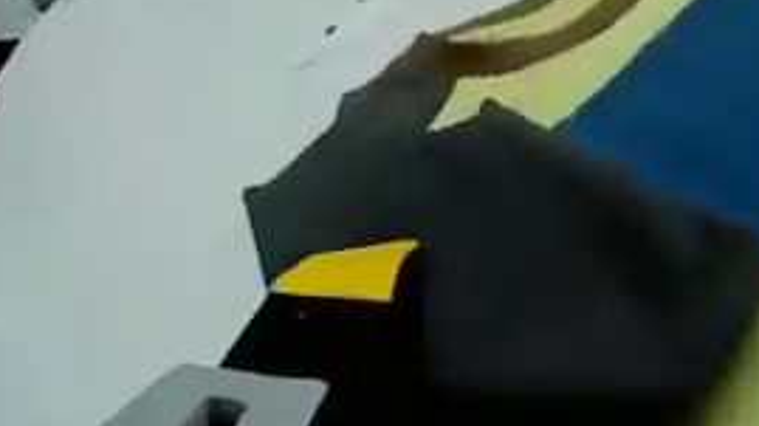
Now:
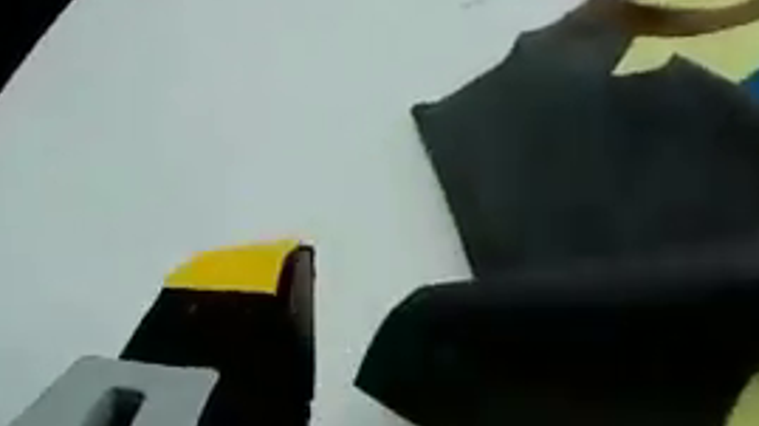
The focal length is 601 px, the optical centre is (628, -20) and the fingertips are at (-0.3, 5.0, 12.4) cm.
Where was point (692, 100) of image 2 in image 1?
[501, 153]
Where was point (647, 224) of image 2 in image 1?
[457, 307]
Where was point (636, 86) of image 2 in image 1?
[447, 142]
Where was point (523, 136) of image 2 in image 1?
[340, 215]
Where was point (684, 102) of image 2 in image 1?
[493, 157]
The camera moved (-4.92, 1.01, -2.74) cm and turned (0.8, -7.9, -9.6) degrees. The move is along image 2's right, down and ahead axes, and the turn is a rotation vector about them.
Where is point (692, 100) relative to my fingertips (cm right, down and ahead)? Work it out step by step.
Same point in image 1: (501, 153)
Lens distortion: small
Corrected for the turn = (501, 153) rotated by (-0.8, 7.9, 9.6) degrees = (558, 142)
Parallax in x = 558 - 692 = -134 px
Pixels from centre = 558 - 628 = -70 px
Depth = (focal length × move right - pixels from centre × move ahead) / parallax = (601 × (-4.92) - (-70) × (-2.74)) / (-134) = (-2956.92 - 191.8) / (-134) = -3148.72 / (-134) = 23.5 cm
Right of the camera = (x - centre x) × depth / focal length = (692 - 628) × 23.5 / 601 = 2.5 cm
Down from the camera = (y - centre y) × depth / focal length = (100 - (-20)) × 23.5 / 601 = 4.7 cm
From the fingertips = (right, down, depth) - fingertips = (2.5, 4.7, 23.5) - (-0.3, 5.0, 12.4) = (2.8, -0.3, 11.1) cm
Between the fingers? no
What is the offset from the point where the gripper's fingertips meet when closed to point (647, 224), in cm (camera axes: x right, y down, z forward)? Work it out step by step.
Same point in image 1: (457, 307)
Lens distortion: too large to triangulate
Depth by eye ≈ 18.1 cm
Right of the camera ≈ 0.6 cm
Down from the camera ≈ 7.8 cm
From the fingertips = (right, down, depth) - fingertips = (0.6, 7.8, 18.1) - (-0.3, 5.0, 12.4) = (0.9, 2.8, 5.7) cm
Between the fingers? no
